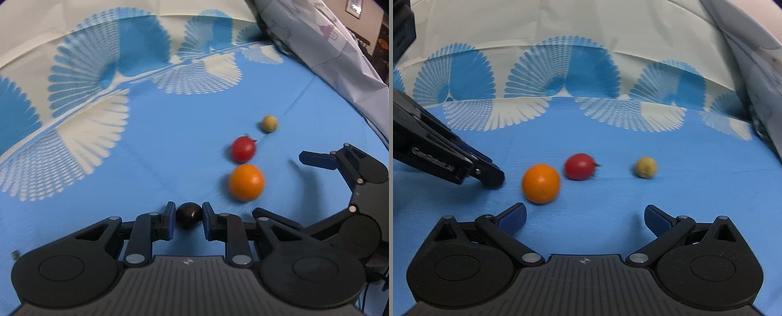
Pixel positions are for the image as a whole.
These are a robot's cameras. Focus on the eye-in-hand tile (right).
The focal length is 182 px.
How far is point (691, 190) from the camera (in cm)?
20.0
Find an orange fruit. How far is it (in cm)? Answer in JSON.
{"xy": [541, 183], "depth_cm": 15.8}
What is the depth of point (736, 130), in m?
0.376
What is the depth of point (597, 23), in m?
0.329
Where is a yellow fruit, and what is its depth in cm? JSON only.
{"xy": [645, 167], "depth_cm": 20.6}
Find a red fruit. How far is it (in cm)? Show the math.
Pixel: (579, 166)
Opposite edges: (564, 165), (595, 168)
Size in pixels = √((595 − 564)² + (168 − 165)²) = 31 px
True size ≈ 3.5 cm
Depth = focal length × true size / size in pixels = 182 × 3.5 / 31 = 20.5 cm
